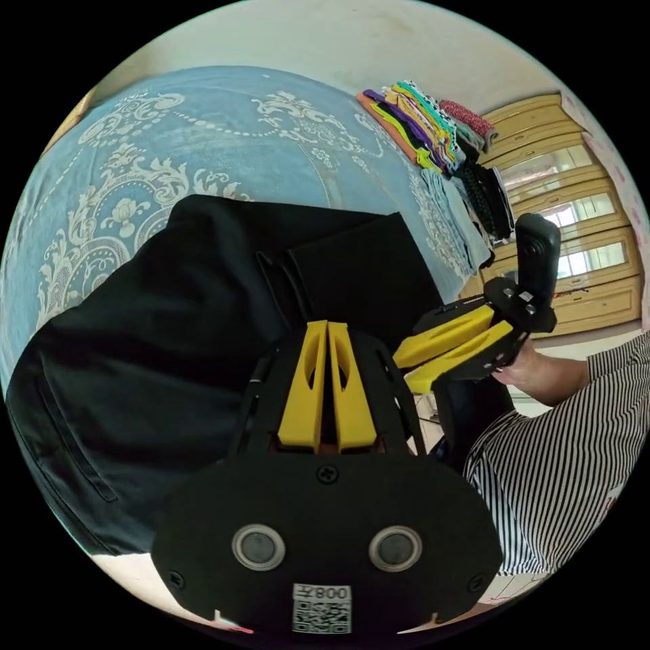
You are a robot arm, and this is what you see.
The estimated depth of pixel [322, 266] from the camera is 0.305 meters.
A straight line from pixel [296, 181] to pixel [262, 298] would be 0.284 meters long.
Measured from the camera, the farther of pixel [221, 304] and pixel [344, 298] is pixel [344, 298].
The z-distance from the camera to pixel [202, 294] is 0.199 meters.
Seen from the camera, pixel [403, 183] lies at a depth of 0.587 meters.
